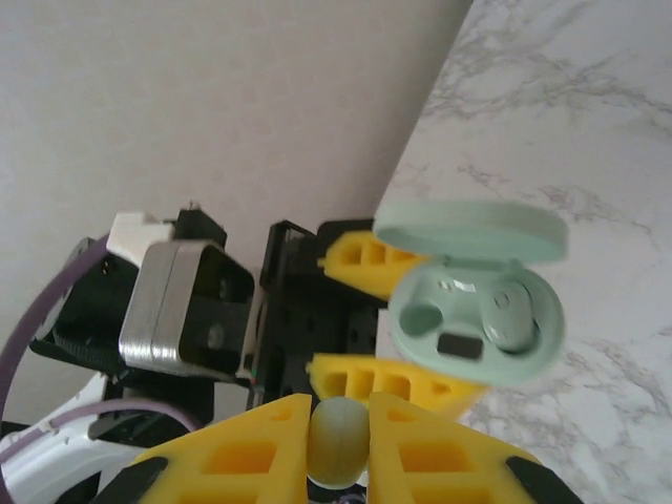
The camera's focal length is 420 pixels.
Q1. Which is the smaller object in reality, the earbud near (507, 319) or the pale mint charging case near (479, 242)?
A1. earbud

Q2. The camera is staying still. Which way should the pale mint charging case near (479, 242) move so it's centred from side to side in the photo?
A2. left

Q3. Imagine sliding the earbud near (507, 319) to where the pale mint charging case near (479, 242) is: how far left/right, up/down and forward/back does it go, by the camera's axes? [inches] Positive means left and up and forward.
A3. 0.3, 0.9, 0.1

